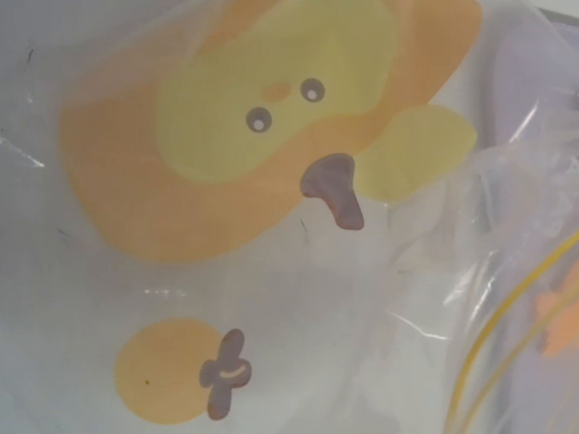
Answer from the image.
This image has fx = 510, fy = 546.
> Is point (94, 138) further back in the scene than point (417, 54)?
no
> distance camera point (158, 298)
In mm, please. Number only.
185
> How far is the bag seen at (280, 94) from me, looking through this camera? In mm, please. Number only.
198
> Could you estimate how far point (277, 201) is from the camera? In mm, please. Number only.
195
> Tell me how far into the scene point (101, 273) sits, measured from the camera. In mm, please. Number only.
183
